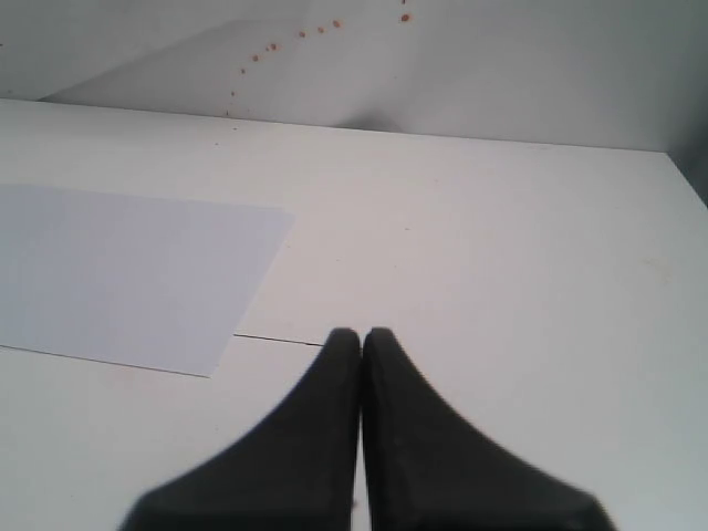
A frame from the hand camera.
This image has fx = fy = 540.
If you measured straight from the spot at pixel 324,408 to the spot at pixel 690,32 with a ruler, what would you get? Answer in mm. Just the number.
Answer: 673
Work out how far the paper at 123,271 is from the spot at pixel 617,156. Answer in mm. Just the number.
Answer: 562
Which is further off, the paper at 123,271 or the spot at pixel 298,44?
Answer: spot at pixel 298,44
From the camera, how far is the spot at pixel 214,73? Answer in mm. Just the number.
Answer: 686
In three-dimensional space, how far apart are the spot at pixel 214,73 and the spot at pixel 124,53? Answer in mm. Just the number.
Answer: 114
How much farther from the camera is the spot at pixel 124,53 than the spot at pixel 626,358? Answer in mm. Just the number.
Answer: 311
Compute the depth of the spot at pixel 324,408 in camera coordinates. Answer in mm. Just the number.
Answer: 81
